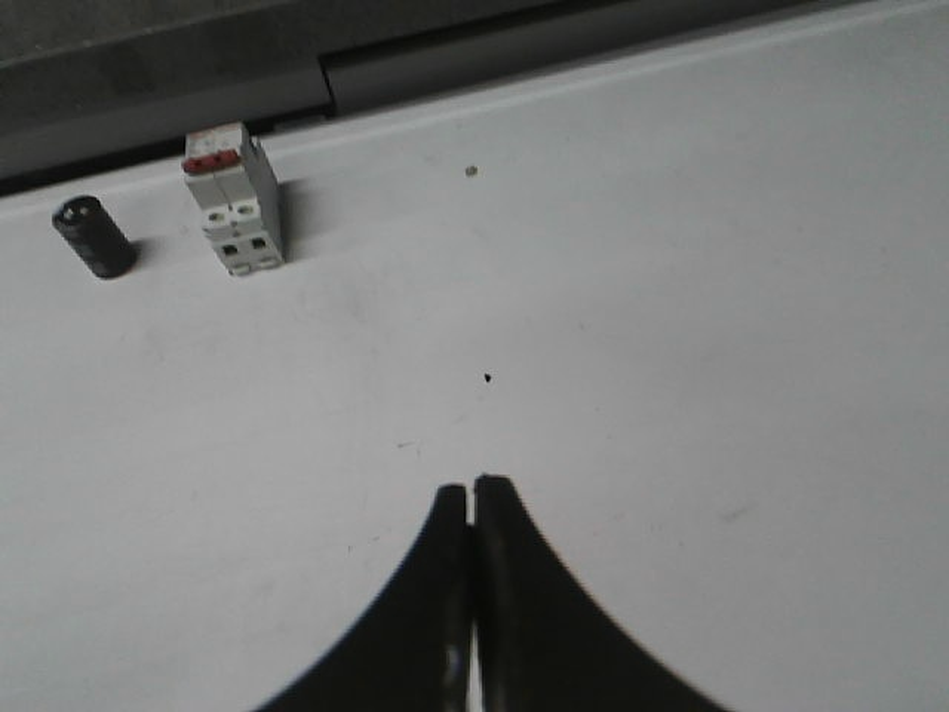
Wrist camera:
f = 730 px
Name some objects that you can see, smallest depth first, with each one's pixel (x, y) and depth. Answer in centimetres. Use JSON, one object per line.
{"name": "white circuit breaker", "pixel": [229, 174], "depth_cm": 42.1}
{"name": "black cylinder", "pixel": [83, 221], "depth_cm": 43.7}

